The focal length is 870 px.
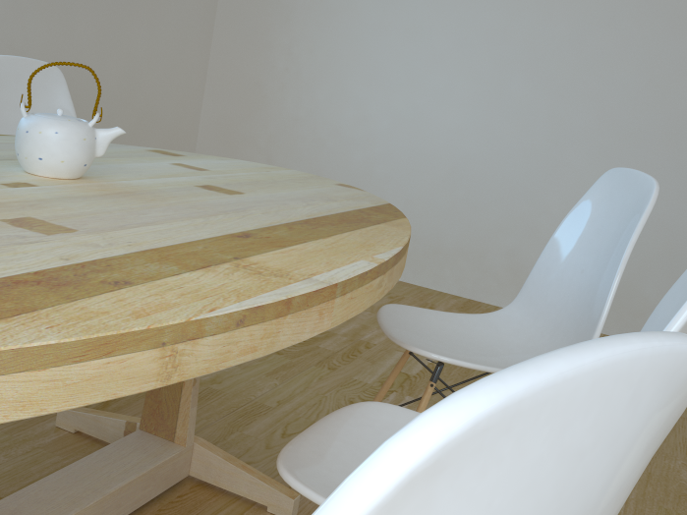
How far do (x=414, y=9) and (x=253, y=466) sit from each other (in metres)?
2.97

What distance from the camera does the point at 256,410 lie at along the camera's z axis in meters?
2.58

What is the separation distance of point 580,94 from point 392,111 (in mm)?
950

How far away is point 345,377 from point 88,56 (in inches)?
80.9

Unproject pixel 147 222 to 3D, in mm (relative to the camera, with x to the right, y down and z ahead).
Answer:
(-296, -53, 1300)

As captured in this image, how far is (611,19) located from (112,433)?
10.3 ft

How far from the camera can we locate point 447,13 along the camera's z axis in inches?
175

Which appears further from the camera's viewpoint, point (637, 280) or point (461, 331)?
point (637, 280)

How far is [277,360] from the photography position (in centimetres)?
306

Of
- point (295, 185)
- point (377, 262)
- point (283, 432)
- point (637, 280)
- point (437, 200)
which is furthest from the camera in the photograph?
point (437, 200)

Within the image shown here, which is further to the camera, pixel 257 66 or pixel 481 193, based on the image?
pixel 257 66

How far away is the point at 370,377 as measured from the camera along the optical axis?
3061mm

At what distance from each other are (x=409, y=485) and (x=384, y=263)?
1.09m

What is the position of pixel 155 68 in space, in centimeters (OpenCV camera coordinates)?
(-99, -100, 450)

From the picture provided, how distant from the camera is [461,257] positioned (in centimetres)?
456

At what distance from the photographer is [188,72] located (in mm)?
4795

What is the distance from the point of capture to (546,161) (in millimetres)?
4345

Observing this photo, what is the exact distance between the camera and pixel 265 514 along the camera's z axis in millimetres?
2000

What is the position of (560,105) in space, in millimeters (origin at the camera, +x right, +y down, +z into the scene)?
(1057, -743, 4290)

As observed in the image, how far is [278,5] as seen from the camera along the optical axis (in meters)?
4.77

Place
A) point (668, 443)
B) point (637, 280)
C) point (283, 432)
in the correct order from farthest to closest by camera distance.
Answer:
point (637, 280) > point (668, 443) > point (283, 432)

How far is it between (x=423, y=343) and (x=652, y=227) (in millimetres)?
2646

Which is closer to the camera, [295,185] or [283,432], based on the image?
[295,185]
